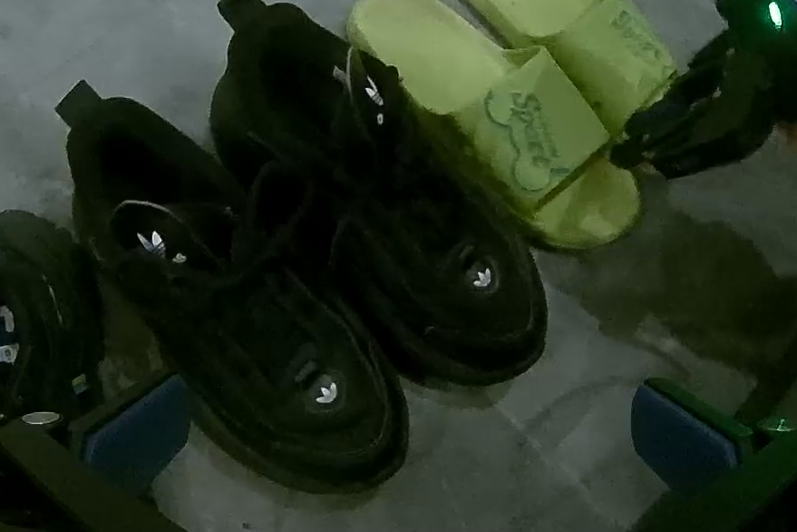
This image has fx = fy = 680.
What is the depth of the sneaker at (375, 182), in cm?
36.1
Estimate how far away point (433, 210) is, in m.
0.352
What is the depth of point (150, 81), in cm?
44.0
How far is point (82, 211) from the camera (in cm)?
31.1
